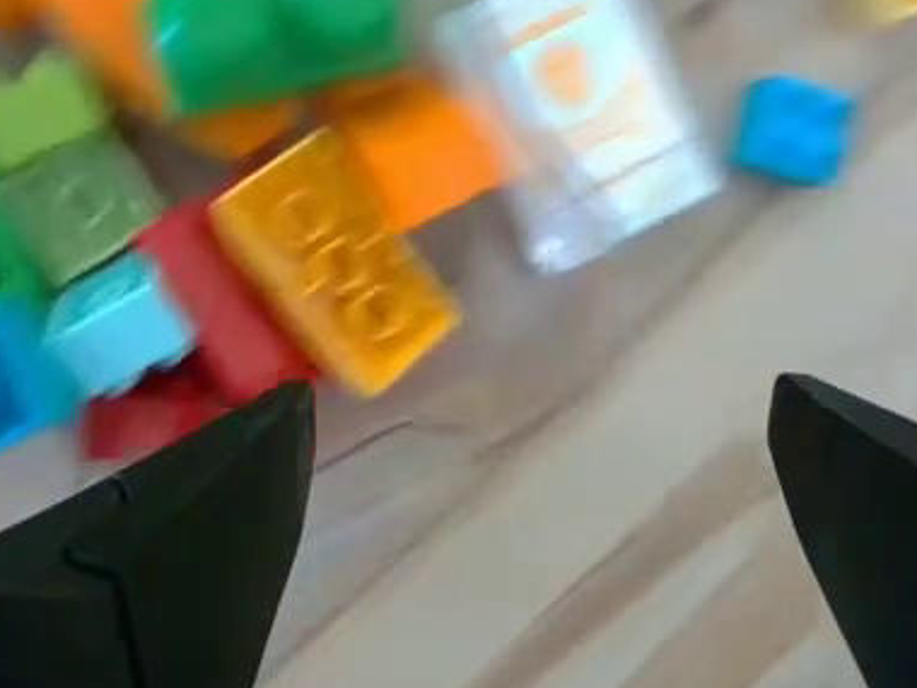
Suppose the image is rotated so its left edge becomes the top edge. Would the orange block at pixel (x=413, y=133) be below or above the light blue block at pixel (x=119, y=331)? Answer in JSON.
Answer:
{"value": "below"}
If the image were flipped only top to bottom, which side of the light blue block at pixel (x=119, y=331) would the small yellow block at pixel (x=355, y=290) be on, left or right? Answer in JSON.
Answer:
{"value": "right"}
